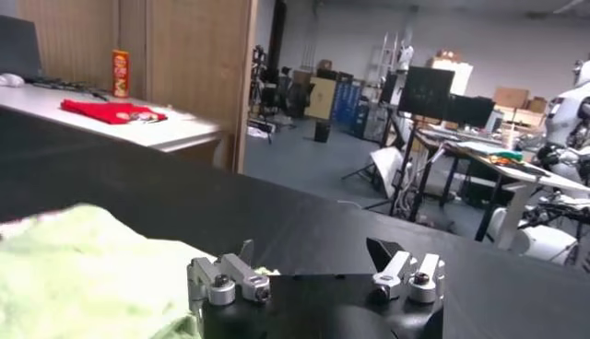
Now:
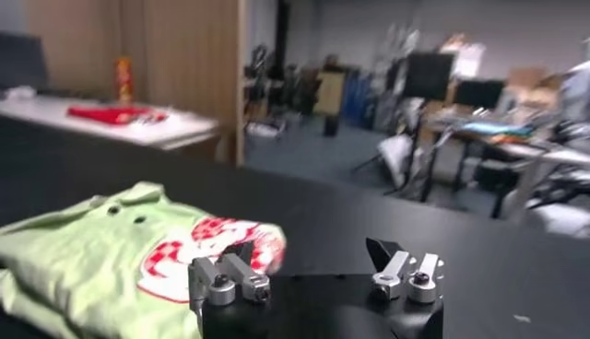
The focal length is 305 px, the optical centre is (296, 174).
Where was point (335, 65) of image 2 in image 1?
[328, 72]
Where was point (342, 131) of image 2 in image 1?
[332, 137]
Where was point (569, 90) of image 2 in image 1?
[556, 116]
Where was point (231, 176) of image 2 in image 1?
[244, 189]
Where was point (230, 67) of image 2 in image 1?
[234, 69]
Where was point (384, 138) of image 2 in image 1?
[376, 148]
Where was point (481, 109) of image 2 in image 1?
[469, 126]
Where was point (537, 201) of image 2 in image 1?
[525, 222]
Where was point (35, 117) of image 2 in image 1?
[27, 109]
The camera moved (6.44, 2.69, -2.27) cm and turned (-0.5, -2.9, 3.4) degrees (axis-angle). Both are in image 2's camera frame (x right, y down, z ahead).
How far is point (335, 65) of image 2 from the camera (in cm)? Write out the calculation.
Same point in image 1: (328, 72)
Lens distortion: small
Without the rotation = (328, 72) rotated by (0.5, 2.9, -3.4) degrees = (338, 66)
Shift in x = 338 - 335 = 3 px, too small to triangulate
Depth ≈ 750.5 cm
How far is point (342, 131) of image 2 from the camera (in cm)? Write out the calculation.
Same point in image 1: (332, 137)
Lens distortion: small
Without the rotation = (332, 137) rotated by (0.5, 2.9, -3.4) degrees = (345, 131)
Shift in x = 345 - 342 = 3 px, too small to triangulate
Depth ≈ 583.8 cm
